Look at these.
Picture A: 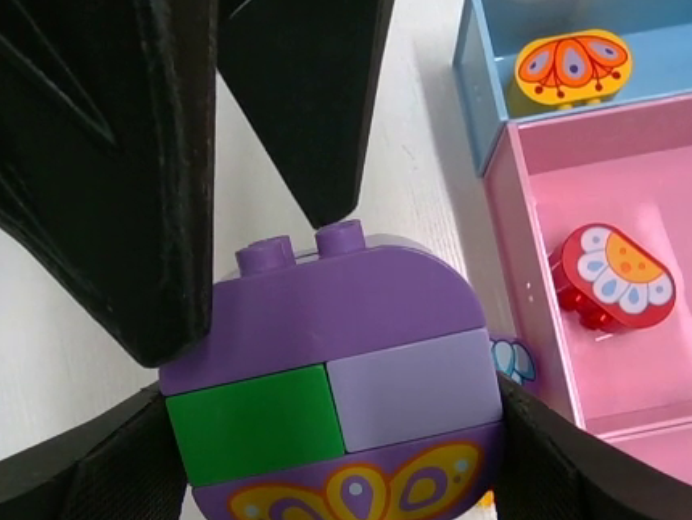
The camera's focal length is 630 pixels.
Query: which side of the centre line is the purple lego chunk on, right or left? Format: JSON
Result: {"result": "right"}
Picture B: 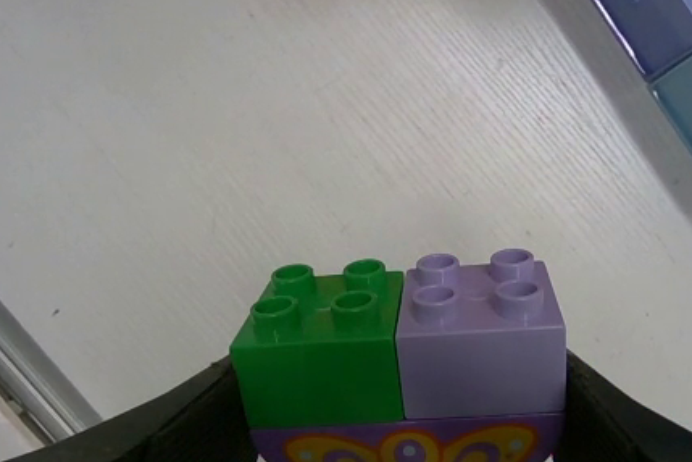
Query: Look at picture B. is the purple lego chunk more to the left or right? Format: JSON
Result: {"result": "right"}
